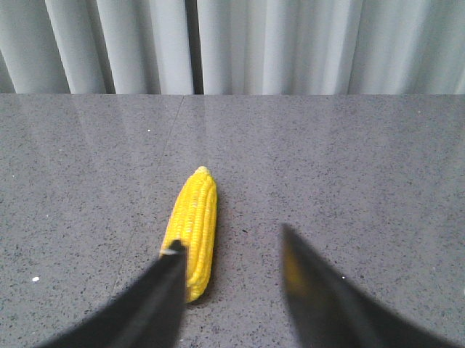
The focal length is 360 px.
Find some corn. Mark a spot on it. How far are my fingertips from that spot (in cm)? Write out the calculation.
Where the fingertips would meet: pixel (239, 263), depth ≈ 11.7 cm
Corn: pixel (192, 220), depth ≈ 34.3 cm
Ahead = object depth - fingertip depth = 34.3 - 11.7 = 22.6 cm
Right of the fingertips ≈ -3.9 cm
Down from the fingertips ≈ 2.1 cm
Total distance = √(ahead² + right² + down²) = √(22.6² + (-3.9)² + 2.1²) = 23.0 cm
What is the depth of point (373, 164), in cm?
49.6
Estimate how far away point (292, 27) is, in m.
0.633
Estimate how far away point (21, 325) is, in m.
0.309
